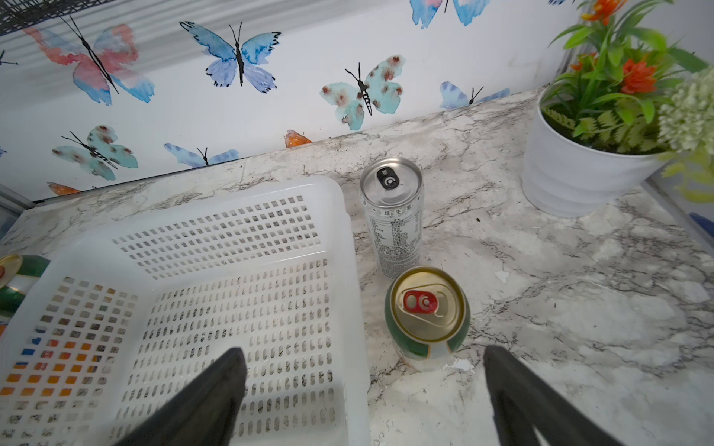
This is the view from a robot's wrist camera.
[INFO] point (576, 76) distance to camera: 24.1 centimeters
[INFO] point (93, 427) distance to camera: 27.4 centimeters
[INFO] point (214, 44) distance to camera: 38.6 centimeters
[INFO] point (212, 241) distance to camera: 32.5 centimeters
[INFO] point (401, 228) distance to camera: 21.8 centimeters
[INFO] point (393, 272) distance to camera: 29.1 centimeters
